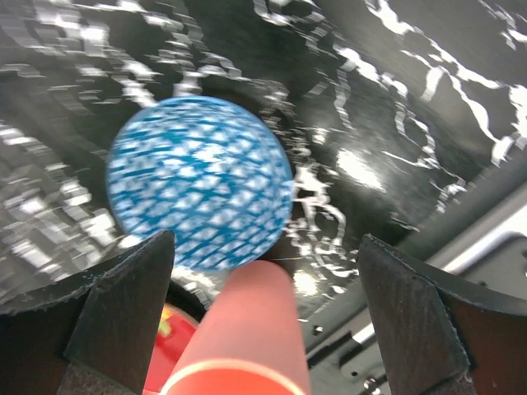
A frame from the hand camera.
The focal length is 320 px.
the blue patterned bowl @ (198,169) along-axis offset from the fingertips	9.7 centimetres
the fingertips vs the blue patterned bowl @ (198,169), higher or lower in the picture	Lower
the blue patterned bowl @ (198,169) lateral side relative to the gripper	Left
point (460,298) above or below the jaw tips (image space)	Below
